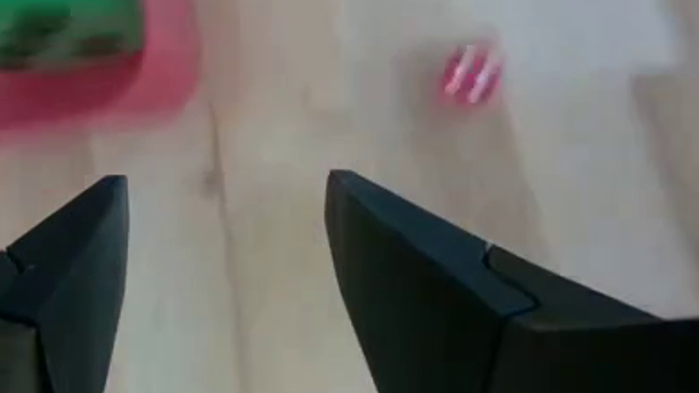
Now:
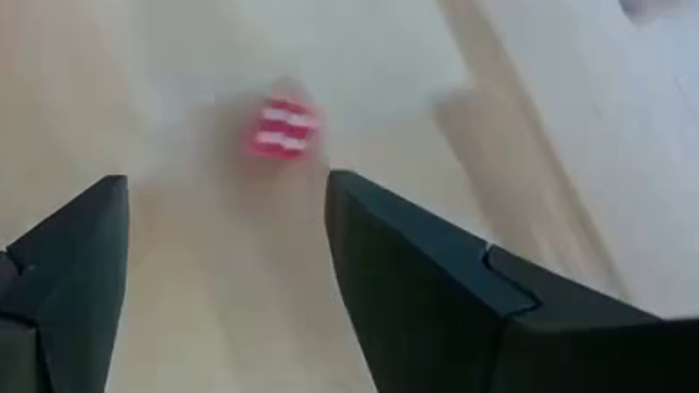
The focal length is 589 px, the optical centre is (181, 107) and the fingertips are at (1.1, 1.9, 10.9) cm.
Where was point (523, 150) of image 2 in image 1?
out of view
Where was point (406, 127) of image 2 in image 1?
[596, 92]
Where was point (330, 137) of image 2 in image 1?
[516, 91]
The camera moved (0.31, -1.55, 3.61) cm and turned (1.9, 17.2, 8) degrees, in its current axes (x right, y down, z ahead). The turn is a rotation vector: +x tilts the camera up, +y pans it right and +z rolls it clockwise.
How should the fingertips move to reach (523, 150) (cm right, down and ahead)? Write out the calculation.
Same point in image 1: out of view, so can't triangulate
Depth ≈ 15.2 cm
Right of the camera = (x − centre x) × depth / focal length = (523 − 181) × 15.2 / 589 = 8.8 cm
Down from the camera = (y − centre y) × depth / focal length = (150 − 107) × 15.2 / 589 = 1.1 cm
From the fingertips = (right, down, depth) − fingertips = (8.8, 1.1, 15.2) − (1.1, 1.9, 10.9) = (7.7, -0.8, 4.3) cm
Between the fingers? no
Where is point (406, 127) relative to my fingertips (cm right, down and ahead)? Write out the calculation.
Same point in image 1: (596, 92)
Lens distortion: small
Corrected for the turn = (596, 92) rotated by (-1.9, -17.2, -8) degrees = (368, 74)
Parallax in y = 74 − 127 = -53 px
Pixels from centre = 74 − 107 = -33 px
Depth = (focal length × move down − pixels from centre × move ahead) / parallax = (589 × (-1.55) − (-33) × 3.61) / (-53) = (-912.95 − (-119.13)) / (-53) = -793.82 / (-53) = 15.0 cm
Right of the camera = (x − centre x) × depth / focal length = (406 − 181) × 15.0 / 589 = 5.7 cm
Down from the camera = (y − centre y) × depth / focal length = (127 − 107) × 15.0 / 589 = 0.5 cm
From the fingertips = (right, down, depth) − fingertips = (5.7, 0.5, 15.0) − (1.1, 1.9, 10.9) = (4.6, -1.4, 4.1) cm
Between the fingers? no
